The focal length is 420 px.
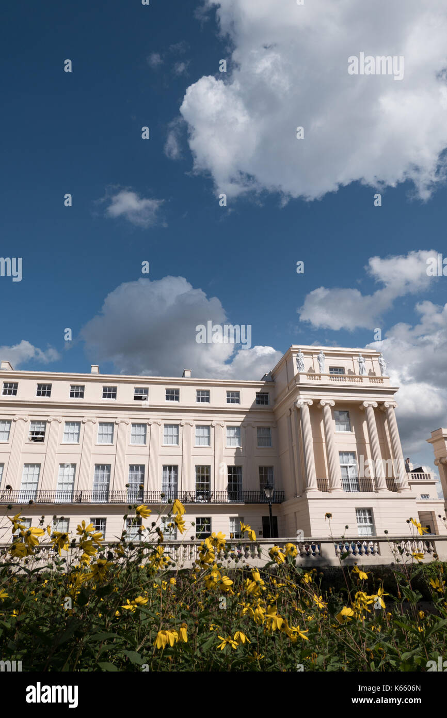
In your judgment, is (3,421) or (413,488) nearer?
(3,421)

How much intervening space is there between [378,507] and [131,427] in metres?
20.1

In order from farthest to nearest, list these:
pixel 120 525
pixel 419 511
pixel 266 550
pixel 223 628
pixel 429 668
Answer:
pixel 419 511 > pixel 120 525 > pixel 266 550 > pixel 223 628 > pixel 429 668

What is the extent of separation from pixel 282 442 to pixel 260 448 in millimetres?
2013

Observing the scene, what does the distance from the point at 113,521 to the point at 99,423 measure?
7.90 meters

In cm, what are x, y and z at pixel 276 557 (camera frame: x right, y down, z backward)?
(43, 162, -344)

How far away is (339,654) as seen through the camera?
3566 millimetres

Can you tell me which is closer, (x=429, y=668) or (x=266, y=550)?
(x=429, y=668)

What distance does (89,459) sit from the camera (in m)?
33.5

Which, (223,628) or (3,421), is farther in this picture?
(3,421)

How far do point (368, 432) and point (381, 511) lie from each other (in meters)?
5.84

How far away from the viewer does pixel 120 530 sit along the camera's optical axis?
30609 mm

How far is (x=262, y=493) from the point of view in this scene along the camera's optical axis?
34.1m

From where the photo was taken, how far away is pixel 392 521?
1153 inches

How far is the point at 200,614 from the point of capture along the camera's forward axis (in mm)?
3193

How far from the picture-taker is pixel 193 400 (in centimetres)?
3738

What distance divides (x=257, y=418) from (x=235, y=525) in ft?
30.0

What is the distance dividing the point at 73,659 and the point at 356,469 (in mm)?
32779

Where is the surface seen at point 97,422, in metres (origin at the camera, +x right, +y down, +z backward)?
(-10.45, 5.24, -34.81)

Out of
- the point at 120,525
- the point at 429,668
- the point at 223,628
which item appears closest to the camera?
the point at 429,668

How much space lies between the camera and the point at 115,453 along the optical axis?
112 feet

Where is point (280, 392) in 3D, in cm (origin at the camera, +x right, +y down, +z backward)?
(501, 292, -3691)

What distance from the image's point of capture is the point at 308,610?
4707mm
